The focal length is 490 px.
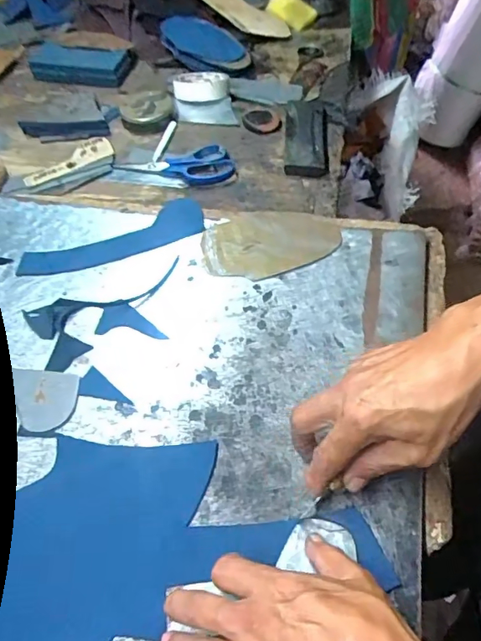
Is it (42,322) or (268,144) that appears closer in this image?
(42,322)

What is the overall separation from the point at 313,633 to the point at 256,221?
392 millimetres

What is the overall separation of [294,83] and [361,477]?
675 millimetres

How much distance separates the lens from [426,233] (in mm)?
505

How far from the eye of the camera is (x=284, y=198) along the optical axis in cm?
61.0

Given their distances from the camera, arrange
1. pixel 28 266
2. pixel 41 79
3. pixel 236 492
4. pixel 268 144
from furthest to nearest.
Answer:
pixel 41 79, pixel 268 144, pixel 28 266, pixel 236 492

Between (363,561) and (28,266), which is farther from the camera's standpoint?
(28,266)

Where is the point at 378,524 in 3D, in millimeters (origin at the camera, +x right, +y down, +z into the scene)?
(100, 149, 357)

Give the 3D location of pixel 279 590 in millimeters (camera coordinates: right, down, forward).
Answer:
(22, 151, 274)

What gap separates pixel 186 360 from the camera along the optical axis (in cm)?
45.0

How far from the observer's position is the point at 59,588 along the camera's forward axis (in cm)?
34.9

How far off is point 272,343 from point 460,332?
0.183 meters

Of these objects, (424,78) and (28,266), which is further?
(424,78)

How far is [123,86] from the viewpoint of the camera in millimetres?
784

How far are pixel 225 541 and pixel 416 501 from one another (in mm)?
143

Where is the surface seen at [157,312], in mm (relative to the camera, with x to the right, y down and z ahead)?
(-81, -8, 482)

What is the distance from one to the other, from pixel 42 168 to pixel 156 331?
0.342 metres

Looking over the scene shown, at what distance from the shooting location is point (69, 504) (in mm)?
382

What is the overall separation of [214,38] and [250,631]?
87.4 cm

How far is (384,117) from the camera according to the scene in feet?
3.565

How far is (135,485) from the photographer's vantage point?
1.271 feet

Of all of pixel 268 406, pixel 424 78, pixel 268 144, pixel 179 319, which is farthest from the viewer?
pixel 424 78

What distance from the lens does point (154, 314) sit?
0.481 meters
